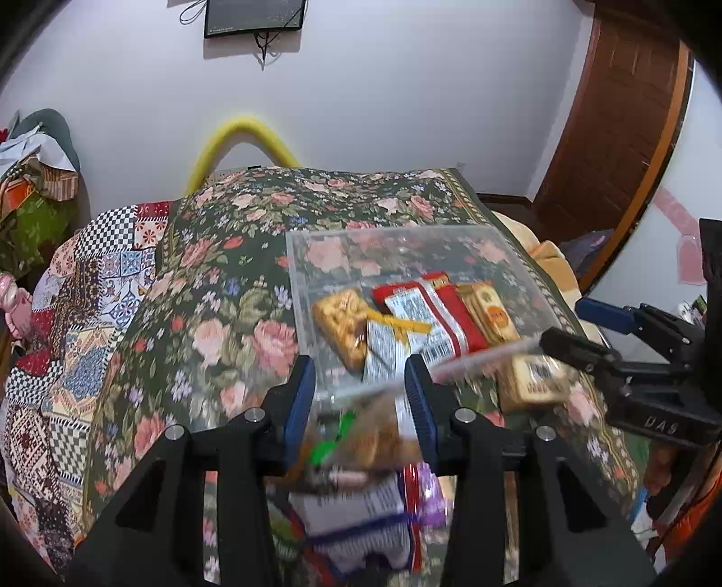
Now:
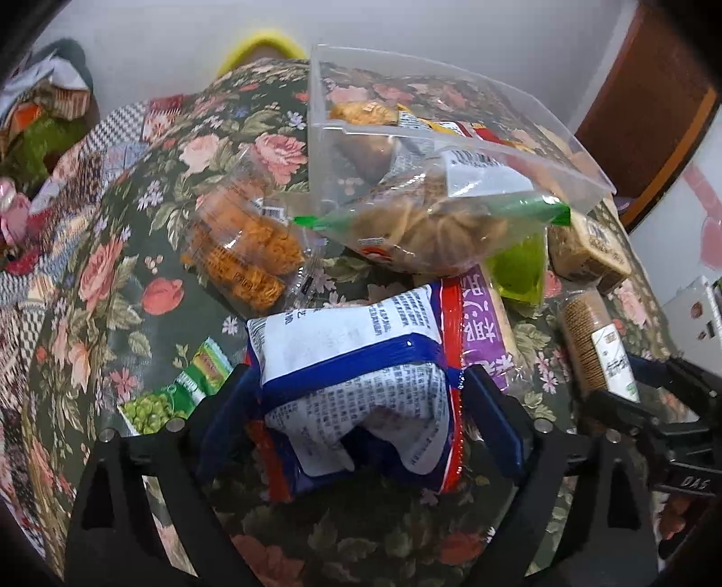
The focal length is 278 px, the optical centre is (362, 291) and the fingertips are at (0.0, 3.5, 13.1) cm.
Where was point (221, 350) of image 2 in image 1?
[275, 505]
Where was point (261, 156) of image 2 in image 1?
[262, 349]
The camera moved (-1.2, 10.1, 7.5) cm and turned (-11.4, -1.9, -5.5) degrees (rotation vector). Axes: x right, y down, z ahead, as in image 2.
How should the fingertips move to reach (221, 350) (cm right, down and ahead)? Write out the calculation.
In image 1: (275, 505)
Lens distortion: too large to triangulate
Depth ≈ 13.0 cm
Right of the camera ≈ -7.3 cm
Down from the camera ≈ 3.1 cm
From the fingertips = (right, down, depth) − fingertips = (-7.3, 3.1, 13.0) − (0.0, 3.5, 13.1) = (-7.3, -0.4, -0.1) cm
Between the fingers? no
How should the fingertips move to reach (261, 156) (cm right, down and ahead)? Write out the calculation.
In image 1: (262, 349)
Lens distortion: too large to triangulate
Depth ≈ 18.9 cm
Right of the camera ≈ -7.9 cm
Down from the camera ≈ -10.6 cm
From the fingertips = (right, down, depth) − fingertips = (-7.9, -10.6, 18.9) − (0.0, 3.5, 13.1) = (-7.9, -14.1, 5.8) cm
Between the fingers? no
